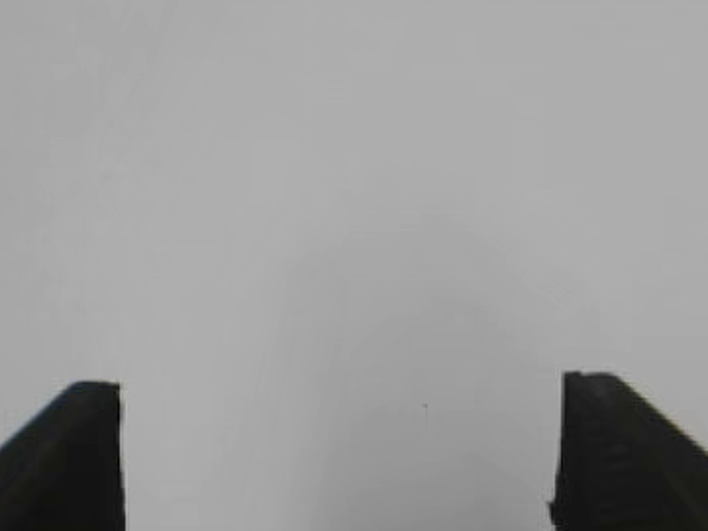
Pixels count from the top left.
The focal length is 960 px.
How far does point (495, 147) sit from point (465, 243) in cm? 5.9 cm
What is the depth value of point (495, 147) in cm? 45.4 cm
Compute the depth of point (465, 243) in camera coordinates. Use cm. 42.2 cm
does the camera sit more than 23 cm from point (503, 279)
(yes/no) yes
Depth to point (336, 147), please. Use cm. 45.6 cm
